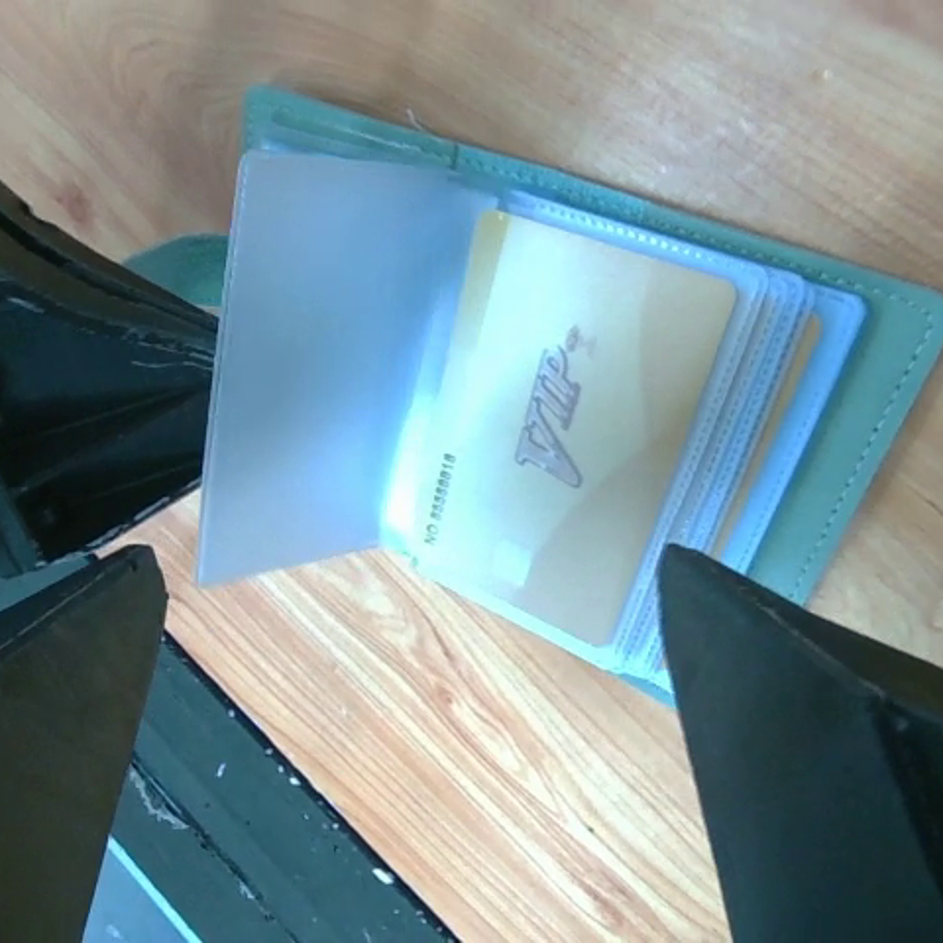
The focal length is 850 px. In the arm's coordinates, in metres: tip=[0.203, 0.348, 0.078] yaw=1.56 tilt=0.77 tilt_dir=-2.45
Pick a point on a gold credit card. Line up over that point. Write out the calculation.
Gold credit card: at (588, 332)
Spot straight below the gripper: (509, 485)
Error right in the picture ≈ 0.017 m
Error up in the picture ≈ 0.036 m
Picture right, in the arm's axes = (cos(yaw), sin(yaw)) = (cos(1.56), sin(1.56)) = (0.011, 1.000)
Picture up, in the arm's axes = (-sin(yaw), cos(yaw)) = (-1.000, 0.011)
Move = error right × picture right + error up × picture up = 0.017 × (0.011, 1.000) + 0.036 × (-1.000, 0.011) = (-0.036, 0.017) m
New position = tip + move = (0.203, 0.348) + (-0.036, 0.017) = (0.167, 0.365) m
Distance to move = √((-0.036)² + 0.017²) = 0.040 m
Lined up before moving (within 0.02 m)? 0.040 ≥ 0.02, so no
